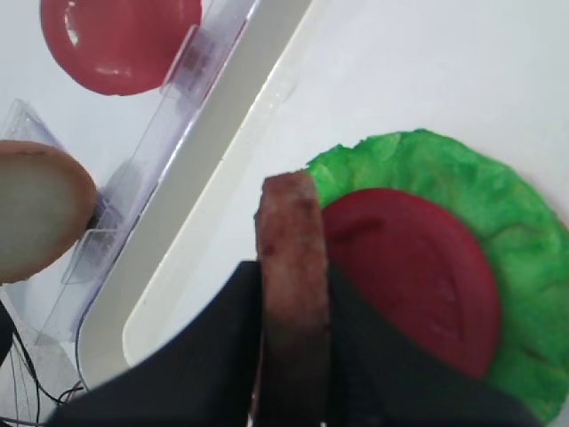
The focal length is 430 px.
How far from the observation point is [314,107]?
0.209m

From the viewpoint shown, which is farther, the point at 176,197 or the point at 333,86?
the point at 176,197

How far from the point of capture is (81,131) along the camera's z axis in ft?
1.019

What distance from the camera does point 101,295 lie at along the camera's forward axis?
0.827 ft

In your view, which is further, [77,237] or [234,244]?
[77,237]

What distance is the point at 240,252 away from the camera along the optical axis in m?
0.228

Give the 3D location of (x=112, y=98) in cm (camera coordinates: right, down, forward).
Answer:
(-11.7, -6.8, 29.4)

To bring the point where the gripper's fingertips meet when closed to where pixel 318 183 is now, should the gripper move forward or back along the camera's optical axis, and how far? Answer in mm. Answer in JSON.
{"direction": "forward", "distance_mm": 54}

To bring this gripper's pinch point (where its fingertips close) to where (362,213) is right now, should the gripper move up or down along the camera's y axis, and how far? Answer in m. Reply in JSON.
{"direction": "up", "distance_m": 0.020}

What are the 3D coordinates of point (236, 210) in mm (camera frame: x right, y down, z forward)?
(-27, 6, 231)

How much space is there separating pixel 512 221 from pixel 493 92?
0.054 metres

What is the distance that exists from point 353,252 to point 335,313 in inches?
2.73

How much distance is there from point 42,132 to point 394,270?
0.984ft

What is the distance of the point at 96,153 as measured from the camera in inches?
11.81

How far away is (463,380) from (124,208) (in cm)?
24.0

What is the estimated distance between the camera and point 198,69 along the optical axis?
0.243 metres

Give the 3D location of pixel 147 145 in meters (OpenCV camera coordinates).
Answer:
(-0.080, -0.031, 0.249)

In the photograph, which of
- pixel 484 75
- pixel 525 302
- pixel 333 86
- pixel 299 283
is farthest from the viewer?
pixel 333 86

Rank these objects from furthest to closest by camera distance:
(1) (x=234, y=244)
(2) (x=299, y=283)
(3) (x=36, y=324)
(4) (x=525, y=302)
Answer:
(3) (x=36, y=324)
(1) (x=234, y=244)
(4) (x=525, y=302)
(2) (x=299, y=283)

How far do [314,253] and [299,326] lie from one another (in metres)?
0.015

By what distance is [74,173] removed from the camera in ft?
0.845

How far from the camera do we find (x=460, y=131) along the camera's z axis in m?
0.171

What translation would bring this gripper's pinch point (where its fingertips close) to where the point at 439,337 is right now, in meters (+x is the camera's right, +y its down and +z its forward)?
(0.049, 0.019, 0.017)

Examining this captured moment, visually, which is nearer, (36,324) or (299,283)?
(299,283)

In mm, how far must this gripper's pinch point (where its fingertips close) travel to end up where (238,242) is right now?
109

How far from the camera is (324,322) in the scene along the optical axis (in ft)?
0.290

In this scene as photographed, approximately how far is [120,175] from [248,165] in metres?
0.103
